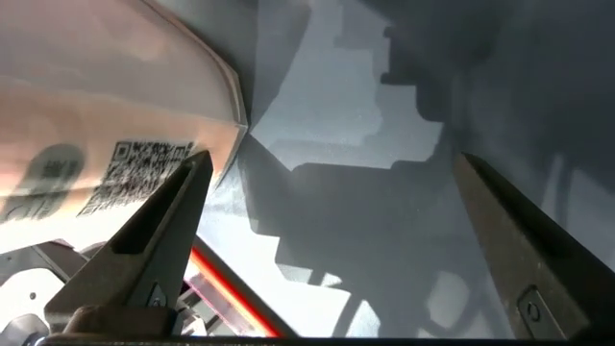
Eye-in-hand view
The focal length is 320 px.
**Question:** How far is the purple-printed pack @ x=96, y=115 located from the spot at x=515, y=224? Measure in cm. Roughly is fine. Format: JSON
**Answer:** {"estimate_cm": 11}

**Question:** The purple-printed pack @ x=96, y=115 — depth? Measure in cm. Roughly is fine. Format: JSON
**Answer:** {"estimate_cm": 7}

**Question:** Let me know the depth of the spot at x=263, y=328. Measure in cm. Roughly is fine. Format: JSON
**Answer:** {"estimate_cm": 16}

